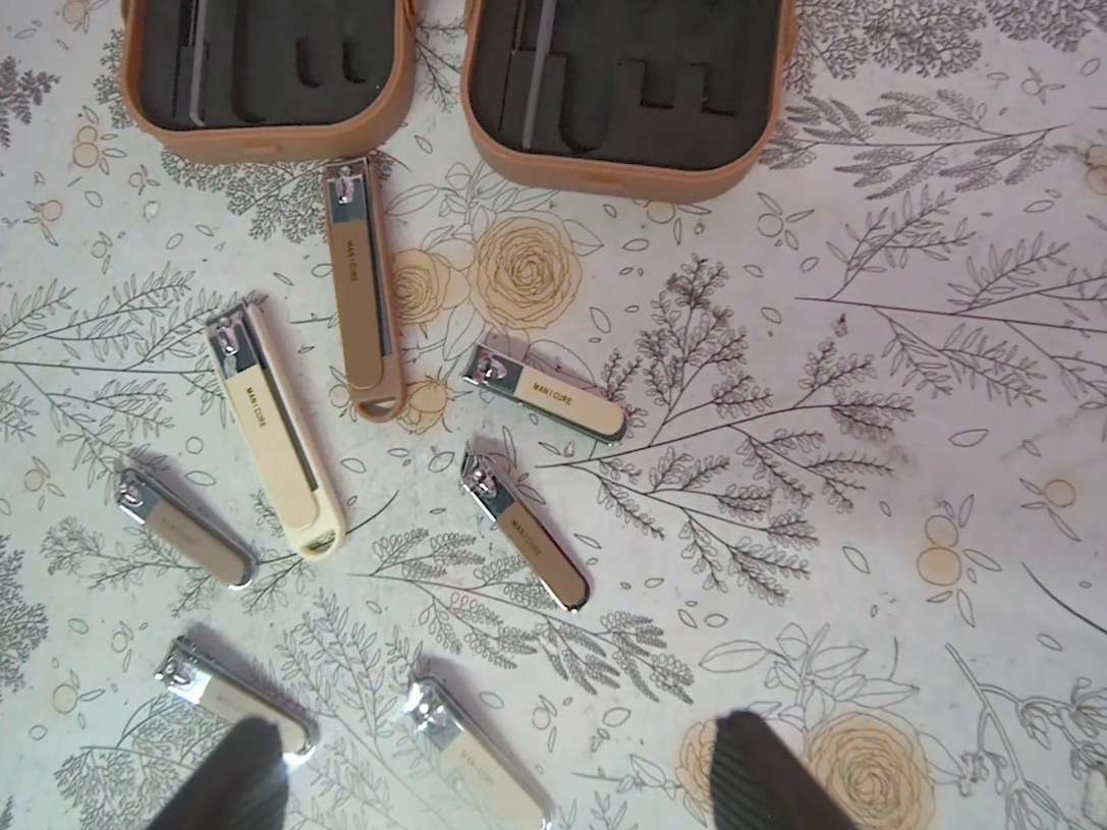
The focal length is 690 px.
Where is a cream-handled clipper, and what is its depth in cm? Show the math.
Pixel: (297, 488)
Edge pixels: (226, 312), (325, 556)
Apparent size = sqrt((325 - 226)^2 + (556 - 312)^2) = 263 px
Real size ≈ 8.7 cm
Depth = focal length * real size / apparent size = 690 * 8.7 / 263 = 22.8 cm
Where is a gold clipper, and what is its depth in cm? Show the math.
Pixel: (508, 377)
Edge pixels: (469, 360), (624, 429)
Apparent size = sqrt((624 - 469)^2 + (429 - 360)^2) = 170 px
Real size ≈ 5.6 cm
Depth = focal length * real size / apparent size = 690 * 5.6 / 170 = 22.7 cm
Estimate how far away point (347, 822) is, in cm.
22.3
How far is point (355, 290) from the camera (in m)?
0.240
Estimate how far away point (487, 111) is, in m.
0.242
